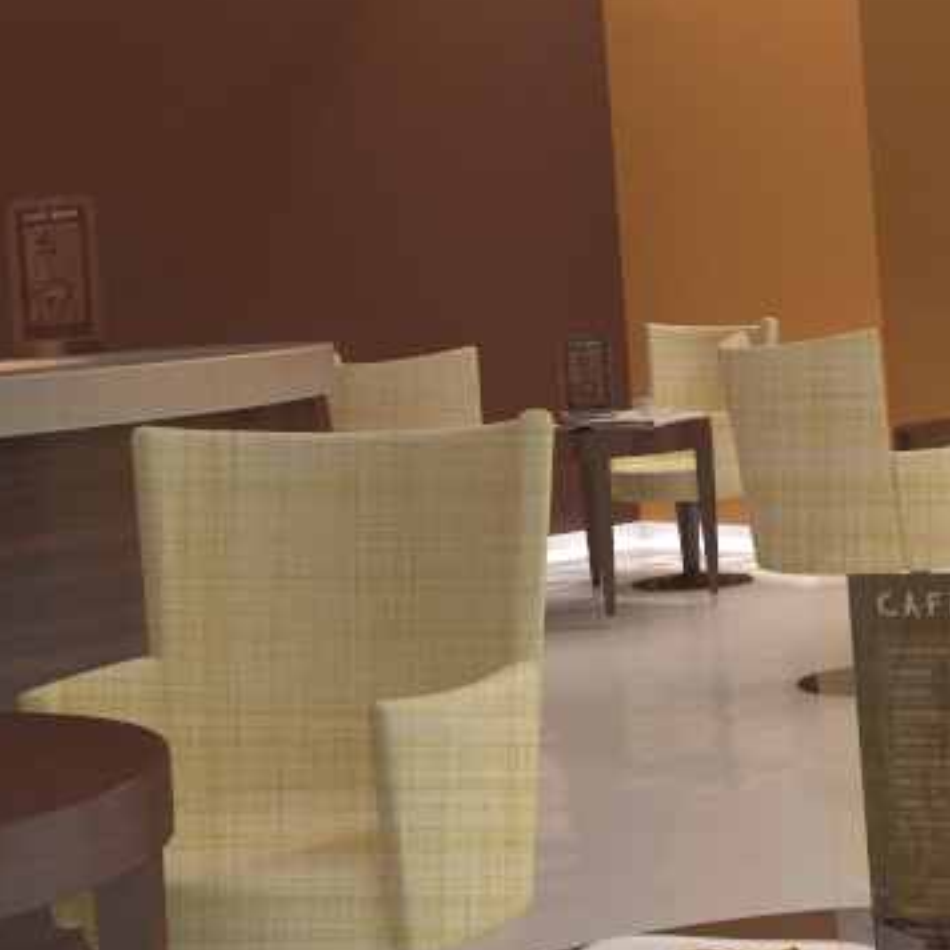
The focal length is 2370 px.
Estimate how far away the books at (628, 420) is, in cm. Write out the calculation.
Endpoints: (562, 424), (709, 415)
Actual size ≈ 52.3 cm
Size in the image = √((709 − 562)² + (424 − 415)²) = 147 px
Depth = focal length × actual size ÷ size in the image = 2370 × 52.3 ÷ 147 = 843.2 cm
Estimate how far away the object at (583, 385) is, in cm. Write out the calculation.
Endpoints: (577, 336), (585, 419)
Actual size ≈ 30.7 cm
Size in the image = √((585 − 577)² + (419 − 336)²) = 83 px
Depth = focal length × actual size ÷ size in the image = 2370 × 30.7 ÷ 83 = 876.6 cm
